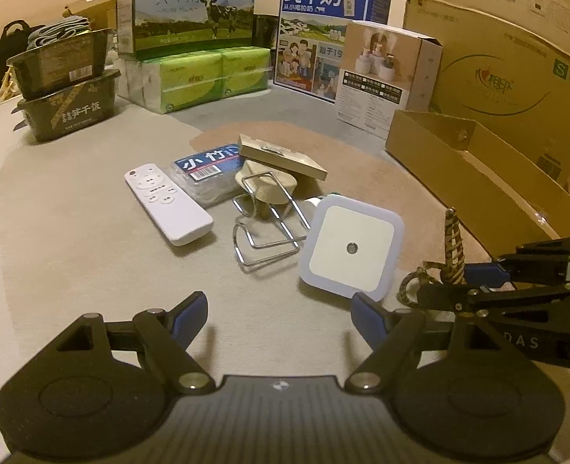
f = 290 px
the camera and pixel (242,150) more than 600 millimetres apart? No.
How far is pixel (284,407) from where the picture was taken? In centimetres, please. 5.3 centimetres.
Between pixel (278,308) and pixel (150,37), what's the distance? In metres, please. 0.494 metres.
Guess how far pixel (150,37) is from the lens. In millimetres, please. 389 millimetres.
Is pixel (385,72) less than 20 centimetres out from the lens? No.
